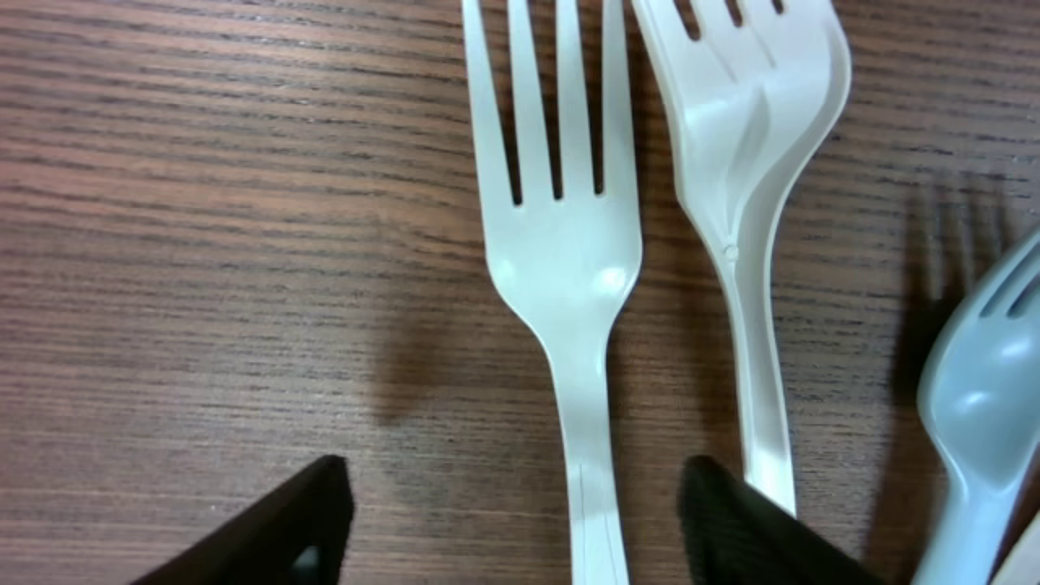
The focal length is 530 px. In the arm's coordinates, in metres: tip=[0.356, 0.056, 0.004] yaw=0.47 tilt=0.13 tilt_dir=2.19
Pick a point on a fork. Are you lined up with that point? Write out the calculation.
Fork: pixel (561, 242)
Spot straight below the gripper: (517, 434)
Error right in the picture ≈ 0.007 m
Error up in the picture ≈ 0.042 m
Picture right, in the arm's axes = (cos(yaw), sin(yaw)) = (cos(0.47), sin(0.47)) = (0.892, 0.453)
Picture up, in the arm's axes = (-sin(yaw), cos(yaw)) = (-0.453, 0.892)
Move = error right · picture right + error up · picture up = 0.007 · (0.892, 0.453) + 0.042 · (-0.453, 0.892) = (-0.013, 0.041) m
Goal = tip + move = (0.356, 0.056) + (-0.013, 0.041) = (0.343, 0.097) m
Distance to move = √((-0.013)² + 0.041²) = 0.043 m
Lined up (within 0.02 m)? 0.043 ≥ 0.02, so no
